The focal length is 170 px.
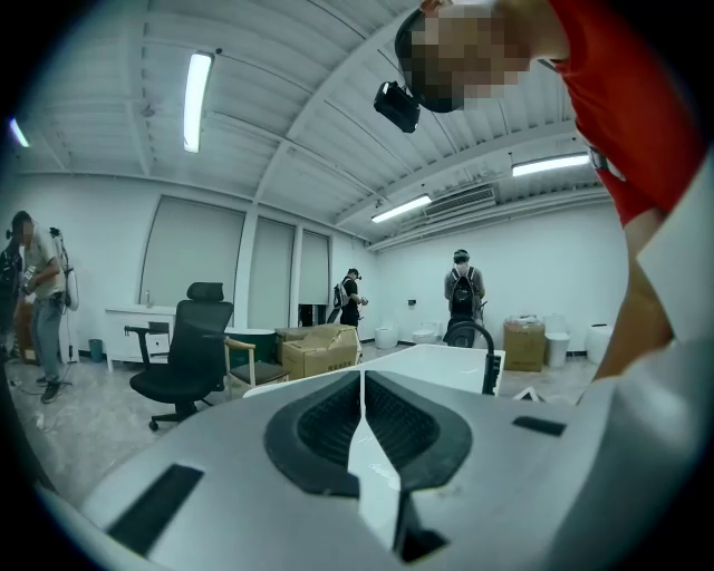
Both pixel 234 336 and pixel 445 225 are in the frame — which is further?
pixel 445 225

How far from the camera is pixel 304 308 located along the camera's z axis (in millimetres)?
3285

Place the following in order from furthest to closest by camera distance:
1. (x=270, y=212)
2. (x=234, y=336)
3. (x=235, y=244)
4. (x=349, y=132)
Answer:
(x=270, y=212) > (x=235, y=244) > (x=234, y=336) > (x=349, y=132)

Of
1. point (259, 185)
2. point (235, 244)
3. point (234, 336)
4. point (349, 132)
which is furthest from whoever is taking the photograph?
point (235, 244)

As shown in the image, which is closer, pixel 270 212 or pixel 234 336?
pixel 234 336

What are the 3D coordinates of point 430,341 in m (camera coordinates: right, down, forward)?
(1.324, 1.041, 2.885)

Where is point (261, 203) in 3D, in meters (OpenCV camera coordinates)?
(-1.828, -1.557, 2.743)

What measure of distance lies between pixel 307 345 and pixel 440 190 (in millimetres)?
3152

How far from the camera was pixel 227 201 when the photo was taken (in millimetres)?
2321

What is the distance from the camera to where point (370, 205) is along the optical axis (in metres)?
2.775

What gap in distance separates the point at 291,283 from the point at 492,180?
382.3 centimetres

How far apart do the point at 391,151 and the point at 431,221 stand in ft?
5.570

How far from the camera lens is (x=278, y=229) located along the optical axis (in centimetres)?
304.0

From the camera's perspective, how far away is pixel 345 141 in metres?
1.694

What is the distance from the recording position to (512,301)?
234.2 centimetres

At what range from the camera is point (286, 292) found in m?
3.043

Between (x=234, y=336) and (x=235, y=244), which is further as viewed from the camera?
(x=235, y=244)

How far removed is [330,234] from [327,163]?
1955mm

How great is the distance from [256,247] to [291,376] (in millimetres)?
2289

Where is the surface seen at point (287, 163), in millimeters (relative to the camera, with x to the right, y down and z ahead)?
(-1011, -1746, 1982)

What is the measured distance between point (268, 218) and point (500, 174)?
3.996 m

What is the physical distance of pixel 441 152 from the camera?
5.692ft

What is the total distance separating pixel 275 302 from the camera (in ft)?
9.453
